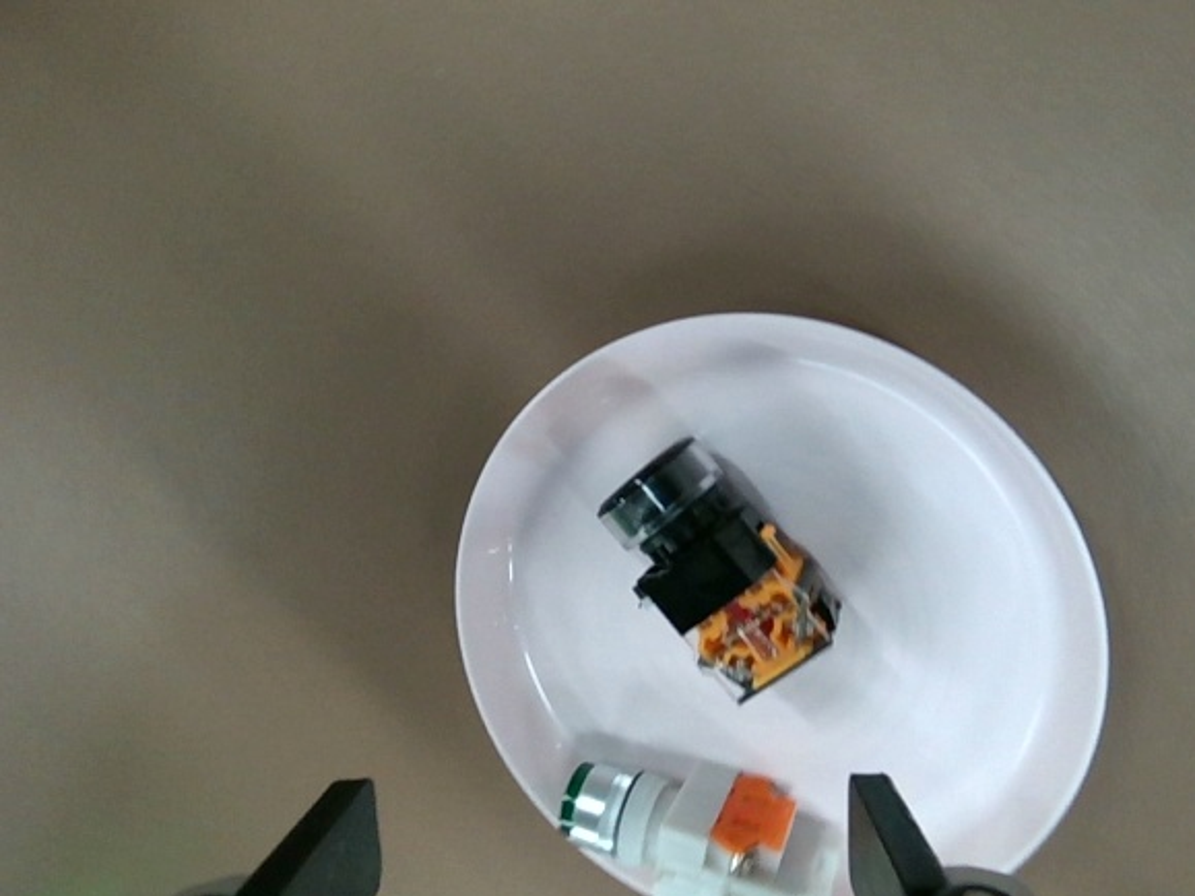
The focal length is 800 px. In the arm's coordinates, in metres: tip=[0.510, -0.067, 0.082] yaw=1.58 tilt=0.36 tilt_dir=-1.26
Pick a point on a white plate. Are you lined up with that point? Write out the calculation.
White plate: at (960, 680)
Going straight down, the gripper lands at: (696, 672)
Offset right in the picture ≈ 0.068 m
Offset up in the picture ≈ -0.006 m
Picture right, in the arm's axes = (cos(yaw), sin(yaw)) = (cos(1.58), sin(1.58)) = (-0.009, 1.000)
Picture up, in the arm's axes = (-sin(yaw), cos(yaw)) = (-1.000, -0.009)
Move = offset right × picture right + offset up × picture up = 0.068 × (-0.009, 1.000) + (-0.006) × (-1.000, -0.009) = (0.005, 0.068) m
Target = tip + move = (0.510, -0.067) + (0.005, 0.068) = (0.515, 0.001) m
Length of the move = √(0.005² + 0.068²) = 0.068 m
Lined up (within 0.02 m)? 0.068 ≥ 0.02, so no
